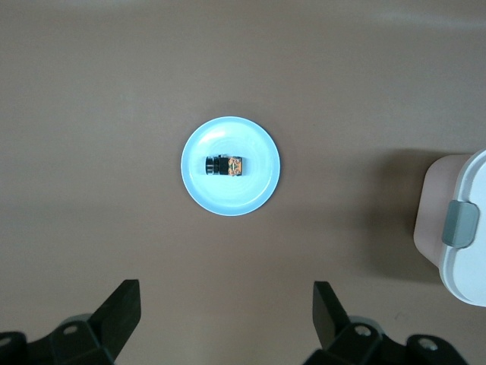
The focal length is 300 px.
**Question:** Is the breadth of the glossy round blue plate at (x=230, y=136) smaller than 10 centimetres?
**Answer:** Nope

